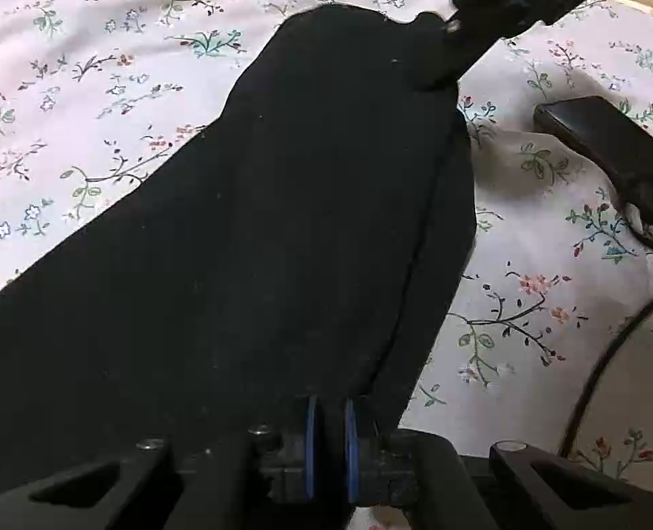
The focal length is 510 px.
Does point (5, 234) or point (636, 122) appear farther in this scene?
point (636, 122)

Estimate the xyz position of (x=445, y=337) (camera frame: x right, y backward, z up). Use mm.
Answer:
(42, -170, -25)

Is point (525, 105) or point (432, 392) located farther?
point (525, 105)

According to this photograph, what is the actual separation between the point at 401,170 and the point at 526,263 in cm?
6.4

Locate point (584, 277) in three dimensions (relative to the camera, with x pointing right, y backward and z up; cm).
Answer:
(10.8, -18.8, -0.4)

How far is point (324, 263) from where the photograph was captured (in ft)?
0.573

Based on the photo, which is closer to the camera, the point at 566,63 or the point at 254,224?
the point at 254,224

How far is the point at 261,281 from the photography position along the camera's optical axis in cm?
16.9

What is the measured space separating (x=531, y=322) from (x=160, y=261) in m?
0.139

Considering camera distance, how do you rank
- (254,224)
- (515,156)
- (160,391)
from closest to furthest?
(160,391), (254,224), (515,156)

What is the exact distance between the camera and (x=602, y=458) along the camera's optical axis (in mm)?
140

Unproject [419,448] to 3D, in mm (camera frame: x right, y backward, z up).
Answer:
(18, -92, -36)

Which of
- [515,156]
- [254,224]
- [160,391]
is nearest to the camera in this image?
[160,391]

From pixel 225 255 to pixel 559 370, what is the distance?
0.128 metres

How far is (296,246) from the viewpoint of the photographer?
17.8cm

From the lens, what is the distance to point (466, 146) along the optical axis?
0.218m

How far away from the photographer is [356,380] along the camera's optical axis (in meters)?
0.150

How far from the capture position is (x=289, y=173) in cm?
19.4

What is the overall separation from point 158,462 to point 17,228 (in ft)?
0.557

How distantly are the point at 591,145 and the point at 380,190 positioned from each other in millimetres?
135

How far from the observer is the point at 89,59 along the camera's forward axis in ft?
0.917

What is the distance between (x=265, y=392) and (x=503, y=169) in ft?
0.520

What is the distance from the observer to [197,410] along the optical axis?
14.1 cm
